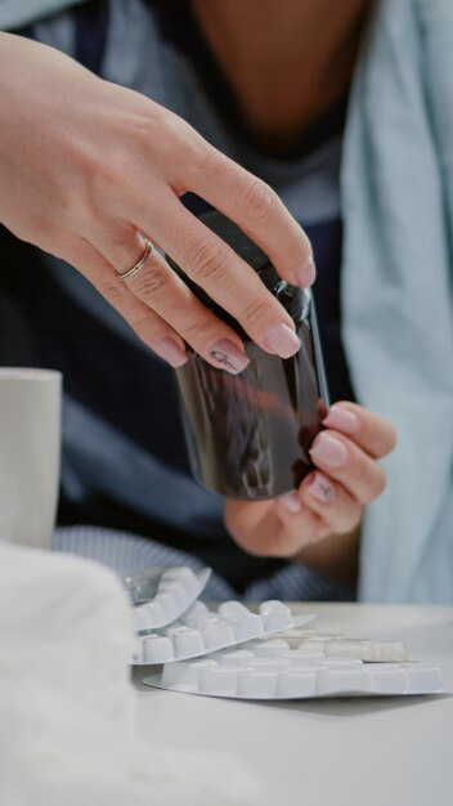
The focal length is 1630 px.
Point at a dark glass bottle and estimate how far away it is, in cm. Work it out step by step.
Position in the image: (255, 399)
Endpoints: (252, 500), (255, 245)
Apparent span = sqrt((255 - 252)**2 + (500 - 245)**2) = 255 px
Actual span ~ 10.4 cm
Distance from the camera = focal length * actual span / apparent span = 1630 * 10.4 / 255 = 66.5 cm
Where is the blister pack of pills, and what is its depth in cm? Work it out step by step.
Position in the image: (291, 675)
Endpoints: (147, 677), (440, 677)
Apparent span = 440 - 147 = 293 px
Actual span ~ 9.9 cm
Distance from the camera = focal length * actual span / apparent span = 1630 * 9.9 / 293 = 55.1 cm
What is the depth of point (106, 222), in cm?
62.7
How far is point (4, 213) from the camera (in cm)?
66.1
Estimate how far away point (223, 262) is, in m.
0.608
